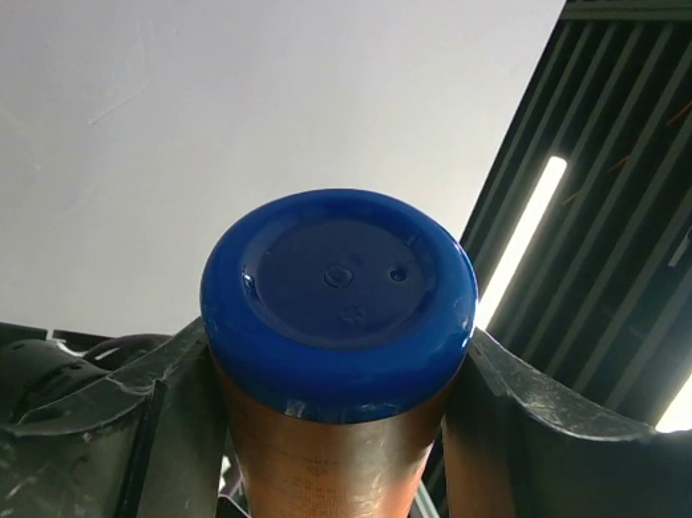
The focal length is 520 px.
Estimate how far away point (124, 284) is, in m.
0.794
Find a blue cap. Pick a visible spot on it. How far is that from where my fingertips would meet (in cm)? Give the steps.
Where the fingertips would meet: pixel (332, 313), depth ≈ 14.9 cm
Blue cap: pixel (338, 295), depth ≈ 10.4 cm
Ahead = object depth - fingertip depth = 10.4 - 14.9 = -4.5 cm
Right of the fingertips ≈ 0.2 cm
Down from the fingertips ≈ -0.9 cm
Straight-line distance = sqrt(ahead^2 + right^2 + down^2) = sqrt((-4.5)^2 + 0.2^2 + (-0.9)^2) = 4.6 cm
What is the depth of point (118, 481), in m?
0.065
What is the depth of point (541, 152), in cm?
292.7
